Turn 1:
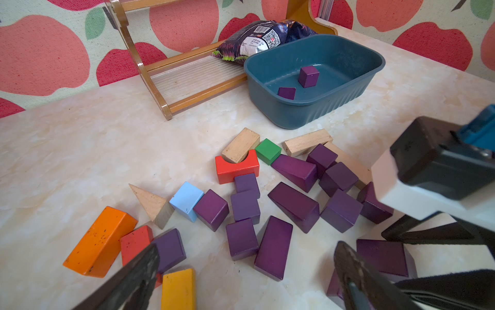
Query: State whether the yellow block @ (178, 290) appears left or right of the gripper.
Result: left
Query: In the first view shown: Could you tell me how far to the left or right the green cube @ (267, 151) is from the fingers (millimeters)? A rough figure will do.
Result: right by 35
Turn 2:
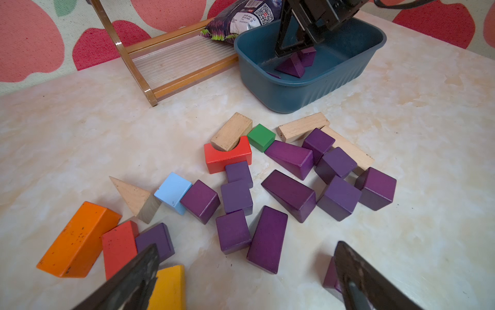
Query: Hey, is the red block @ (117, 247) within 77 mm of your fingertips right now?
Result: no
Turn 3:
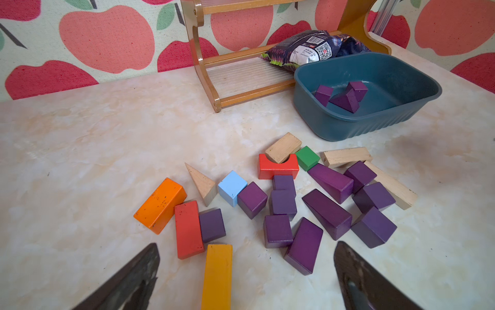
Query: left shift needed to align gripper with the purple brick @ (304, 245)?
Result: no
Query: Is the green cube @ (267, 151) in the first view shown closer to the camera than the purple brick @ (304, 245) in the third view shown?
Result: no
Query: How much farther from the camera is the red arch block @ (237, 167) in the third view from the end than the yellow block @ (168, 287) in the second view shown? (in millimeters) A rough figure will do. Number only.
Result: 78
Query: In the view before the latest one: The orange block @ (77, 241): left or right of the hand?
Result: left
